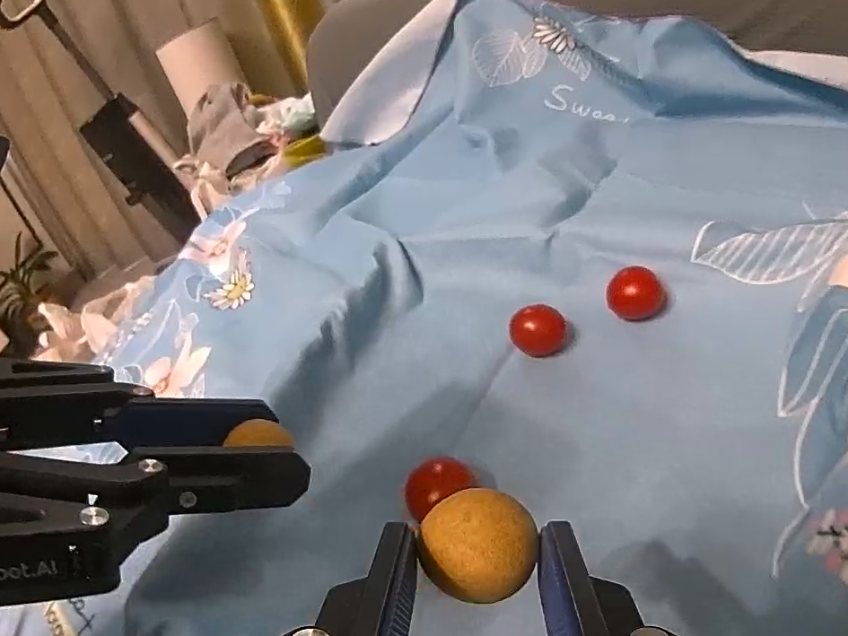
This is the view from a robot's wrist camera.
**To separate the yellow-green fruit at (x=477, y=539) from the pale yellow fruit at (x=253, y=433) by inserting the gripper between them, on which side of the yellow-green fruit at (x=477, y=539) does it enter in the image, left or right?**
left

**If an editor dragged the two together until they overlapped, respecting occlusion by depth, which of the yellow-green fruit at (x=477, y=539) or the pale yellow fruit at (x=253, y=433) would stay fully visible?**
the yellow-green fruit

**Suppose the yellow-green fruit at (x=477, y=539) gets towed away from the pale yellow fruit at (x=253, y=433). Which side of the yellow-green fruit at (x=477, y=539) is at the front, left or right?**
right

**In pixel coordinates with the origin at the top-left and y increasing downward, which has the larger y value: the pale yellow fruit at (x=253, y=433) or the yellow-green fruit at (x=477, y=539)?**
the yellow-green fruit

